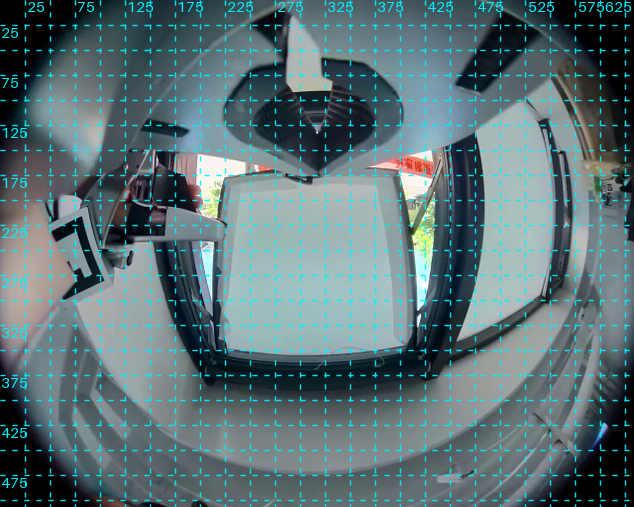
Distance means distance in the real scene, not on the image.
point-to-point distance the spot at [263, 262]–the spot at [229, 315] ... 27 centimeters
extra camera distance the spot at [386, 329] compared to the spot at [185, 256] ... 13 centimeters
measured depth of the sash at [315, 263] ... 57 centimeters
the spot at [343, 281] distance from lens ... 56 centimeters
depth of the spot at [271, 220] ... 59 centimeters
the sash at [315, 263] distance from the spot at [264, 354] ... 42 centimeters
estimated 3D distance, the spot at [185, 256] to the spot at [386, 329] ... 78 centimeters
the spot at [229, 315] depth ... 54 centimeters
